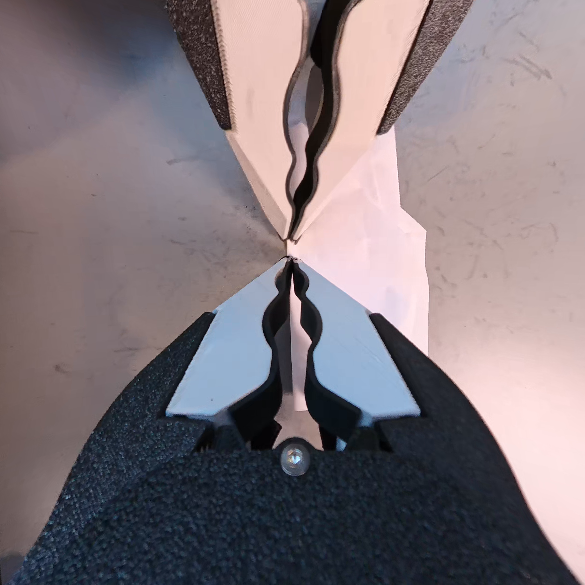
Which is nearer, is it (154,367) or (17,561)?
(154,367)

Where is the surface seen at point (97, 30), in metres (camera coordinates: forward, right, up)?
(0.154, -0.114, 0.153)

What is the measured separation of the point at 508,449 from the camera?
0.495 feet

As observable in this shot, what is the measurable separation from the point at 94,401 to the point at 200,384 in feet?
0.453

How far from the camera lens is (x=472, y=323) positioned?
5.91 inches

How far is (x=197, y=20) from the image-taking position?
7.0cm

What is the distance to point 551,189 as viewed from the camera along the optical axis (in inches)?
5.72

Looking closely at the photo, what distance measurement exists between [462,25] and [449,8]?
0.105m

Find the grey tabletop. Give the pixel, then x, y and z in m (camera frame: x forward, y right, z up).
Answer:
(117, 249), at (0.158, -0.105, 0.026)

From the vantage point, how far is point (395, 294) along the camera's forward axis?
0.151m

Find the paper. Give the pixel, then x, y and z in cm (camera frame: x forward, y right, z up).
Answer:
[371,249], at (15.1, 4.6, 2.5)

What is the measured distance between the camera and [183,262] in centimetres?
15.6

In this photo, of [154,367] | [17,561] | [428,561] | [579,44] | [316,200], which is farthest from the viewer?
[17,561]

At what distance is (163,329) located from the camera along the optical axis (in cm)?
15.8

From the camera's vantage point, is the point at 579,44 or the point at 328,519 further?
the point at 579,44

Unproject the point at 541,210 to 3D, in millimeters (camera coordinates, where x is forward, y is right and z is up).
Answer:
(146, 140, 46)

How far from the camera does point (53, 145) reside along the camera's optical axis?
157mm

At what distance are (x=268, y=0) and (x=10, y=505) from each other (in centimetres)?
28.5

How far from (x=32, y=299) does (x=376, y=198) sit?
21.5cm
